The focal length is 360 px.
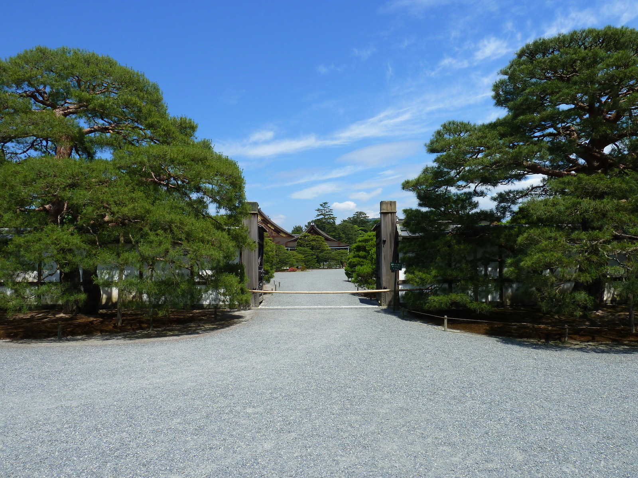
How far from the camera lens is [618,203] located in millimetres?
5914

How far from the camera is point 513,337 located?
7.17 meters

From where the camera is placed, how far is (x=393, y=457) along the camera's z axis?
2949 mm

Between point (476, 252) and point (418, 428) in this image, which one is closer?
point (418, 428)

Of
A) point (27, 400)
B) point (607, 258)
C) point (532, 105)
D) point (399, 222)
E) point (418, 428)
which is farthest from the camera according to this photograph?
point (399, 222)

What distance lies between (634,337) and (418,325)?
4005 millimetres

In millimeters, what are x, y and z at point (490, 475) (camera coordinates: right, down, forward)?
(1281, 1770, 2689)

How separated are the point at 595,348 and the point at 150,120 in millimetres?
10133

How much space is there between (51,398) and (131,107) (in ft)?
21.4

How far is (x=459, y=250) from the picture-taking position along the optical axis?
8.07m

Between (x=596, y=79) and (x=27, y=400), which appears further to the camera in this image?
(x=596, y=79)

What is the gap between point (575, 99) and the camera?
22.4 feet

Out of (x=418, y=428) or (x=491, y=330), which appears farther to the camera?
(x=491, y=330)

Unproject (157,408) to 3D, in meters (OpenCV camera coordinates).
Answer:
(-1.74, 1.84, 3.88)

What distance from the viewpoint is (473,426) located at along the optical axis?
343 centimetres

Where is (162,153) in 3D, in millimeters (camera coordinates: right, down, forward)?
(-3165, -1726, 7289)

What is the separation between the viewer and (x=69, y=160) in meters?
7.09

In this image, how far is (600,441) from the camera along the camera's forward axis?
3.16 meters

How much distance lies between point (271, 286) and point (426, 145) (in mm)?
12853

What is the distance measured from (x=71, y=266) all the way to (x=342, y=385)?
5.82 meters

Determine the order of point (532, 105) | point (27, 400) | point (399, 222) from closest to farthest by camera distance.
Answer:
point (27, 400) → point (532, 105) → point (399, 222)

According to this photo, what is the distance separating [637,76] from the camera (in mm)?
6293

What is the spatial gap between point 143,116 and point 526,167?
8689 mm
